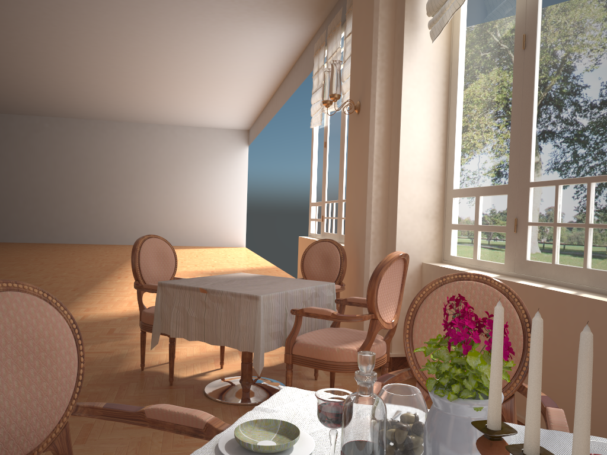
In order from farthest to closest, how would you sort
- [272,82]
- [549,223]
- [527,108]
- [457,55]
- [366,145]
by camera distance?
[272,82], [366,145], [457,55], [527,108], [549,223]

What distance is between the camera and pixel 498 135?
10.1 feet

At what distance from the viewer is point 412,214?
3.67 metres

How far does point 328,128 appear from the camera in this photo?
6987 mm

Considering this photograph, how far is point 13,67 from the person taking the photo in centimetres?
1093

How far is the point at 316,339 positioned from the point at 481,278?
1.36 m

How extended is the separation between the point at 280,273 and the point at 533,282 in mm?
7667

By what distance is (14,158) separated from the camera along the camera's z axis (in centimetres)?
1642

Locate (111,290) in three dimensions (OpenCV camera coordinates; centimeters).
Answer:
(-264, 78, 721)

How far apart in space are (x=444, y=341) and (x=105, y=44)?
9849 mm

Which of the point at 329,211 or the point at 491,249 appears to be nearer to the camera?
the point at 491,249

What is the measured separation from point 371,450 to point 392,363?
309 centimetres

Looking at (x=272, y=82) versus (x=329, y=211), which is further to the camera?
(x=272, y=82)

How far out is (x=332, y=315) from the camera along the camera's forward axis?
2652mm

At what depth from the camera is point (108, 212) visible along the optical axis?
1707 cm

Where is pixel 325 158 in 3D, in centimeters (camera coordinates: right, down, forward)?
(30, -101, 706)

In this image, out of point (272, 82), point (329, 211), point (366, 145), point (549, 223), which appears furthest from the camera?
point (272, 82)

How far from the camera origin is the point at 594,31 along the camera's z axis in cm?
237

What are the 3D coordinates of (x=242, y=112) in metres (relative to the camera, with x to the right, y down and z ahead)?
(-1.71, -3.43, 14.83)

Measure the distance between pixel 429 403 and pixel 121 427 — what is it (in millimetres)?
1749

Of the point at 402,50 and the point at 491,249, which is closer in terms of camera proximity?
the point at 491,249

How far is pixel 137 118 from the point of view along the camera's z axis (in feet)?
53.8

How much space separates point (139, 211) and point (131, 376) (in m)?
14.5
